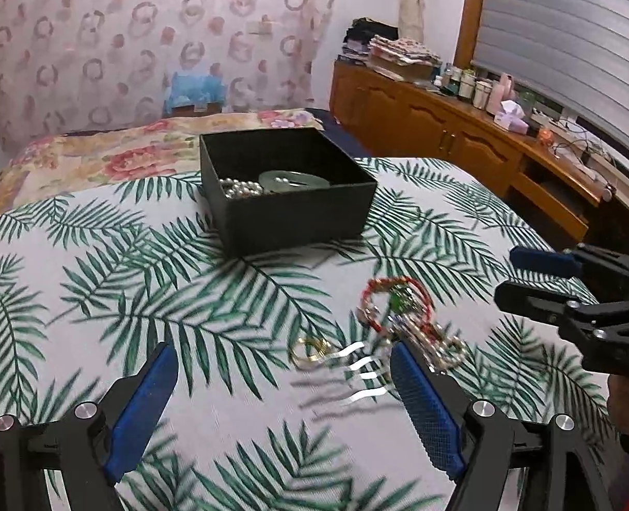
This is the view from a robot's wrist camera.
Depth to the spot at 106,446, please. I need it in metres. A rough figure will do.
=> about 0.05 metres
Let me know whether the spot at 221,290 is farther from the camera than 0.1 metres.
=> yes
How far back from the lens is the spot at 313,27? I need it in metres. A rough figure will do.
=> about 1.73 metres
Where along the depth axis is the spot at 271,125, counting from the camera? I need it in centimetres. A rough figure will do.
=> about 130 centimetres
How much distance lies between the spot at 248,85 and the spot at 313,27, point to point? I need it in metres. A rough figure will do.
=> about 0.61 metres
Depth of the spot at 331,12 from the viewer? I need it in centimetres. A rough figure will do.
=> about 170 centimetres
